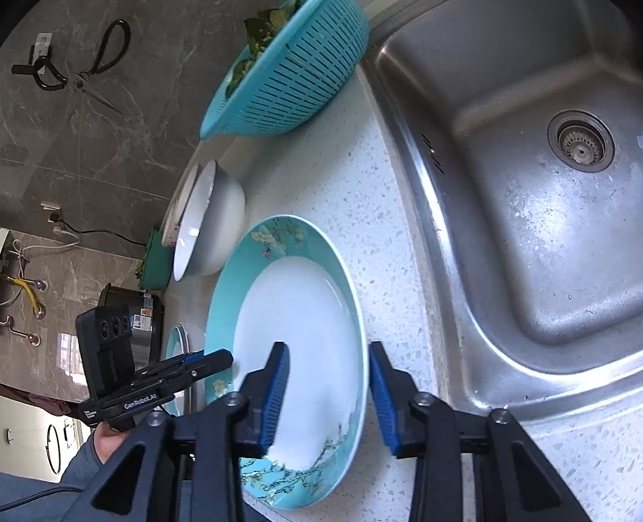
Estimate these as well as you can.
In this picture, how far from the camera is point (389, 423) (centimetres)?
Answer: 7.4 cm.
distance from camera to point (417, 376) (centimetres)?
Answer: 11.2 cm.
Work out how much farther point (376, 214) lies from the camera than point (218, 413) does. Give it in centimetres.
Answer: 8.8 cm.
What depth would a depth sensor at the camera report for point (321, 449) (centimetres)?
Answer: 13.7 cm.
Range to point (210, 156) (centimetres)?
Answer: 48.3 cm.
How far is point (423, 242) from where the picture was taken (centimetres)?
Answer: 14.0 cm.
distance from point (389, 423) to point (210, 156) (centimetres)?
Answer: 54.3 cm.
